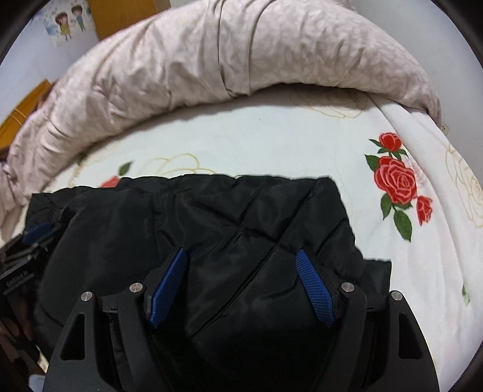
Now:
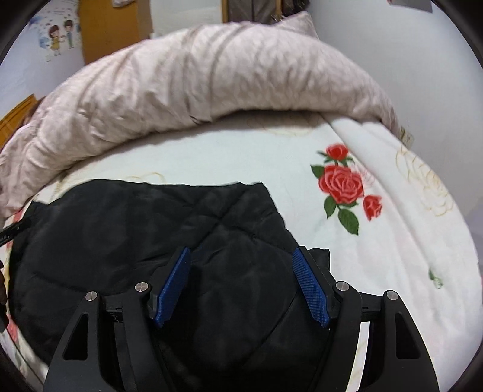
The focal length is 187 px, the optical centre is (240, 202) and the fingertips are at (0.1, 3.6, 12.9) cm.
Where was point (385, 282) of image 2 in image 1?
[427, 294]
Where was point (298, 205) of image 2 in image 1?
[355, 201]
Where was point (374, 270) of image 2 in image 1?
[420, 282]
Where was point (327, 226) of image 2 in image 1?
[382, 229]
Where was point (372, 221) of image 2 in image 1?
[423, 226]
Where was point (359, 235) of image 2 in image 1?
[411, 241]
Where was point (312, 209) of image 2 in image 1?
[369, 208]
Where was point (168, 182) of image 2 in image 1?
[204, 167]
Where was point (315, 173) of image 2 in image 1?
[370, 165]
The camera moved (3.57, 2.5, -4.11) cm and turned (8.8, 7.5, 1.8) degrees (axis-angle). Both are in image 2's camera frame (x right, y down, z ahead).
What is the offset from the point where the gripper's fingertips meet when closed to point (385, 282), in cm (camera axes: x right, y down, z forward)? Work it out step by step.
In image 1: (427, 294)
Lens distortion: too large to triangulate
Depth by eye ≈ 17.4 cm
Right of the camera ≈ 19.2 cm
Down from the camera ≈ 10.6 cm
From the fingertips = (right, down, depth) - fingertips = (19.2, 10.6, 17.4) - (0.1, 3.6, 12.9) = (19.1, 7.0, 4.5) cm
Would closing now pinch that exact spot? no
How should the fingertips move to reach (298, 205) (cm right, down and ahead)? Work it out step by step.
In image 1: (355, 201)
Lens distortion: too large to triangulate
Depth by eye ≈ 27.0 cm
Right of the camera ≈ 8.7 cm
Down from the camera ≈ 0.4 cm
From the fingertips = (right, down, depth) - fingertips = (8.7, 0.4, 27.0) - (0.1, 3.6, 12.9) = (8.6, -3.2, 14.1) cm
Would closing now pinch that exact spot? no
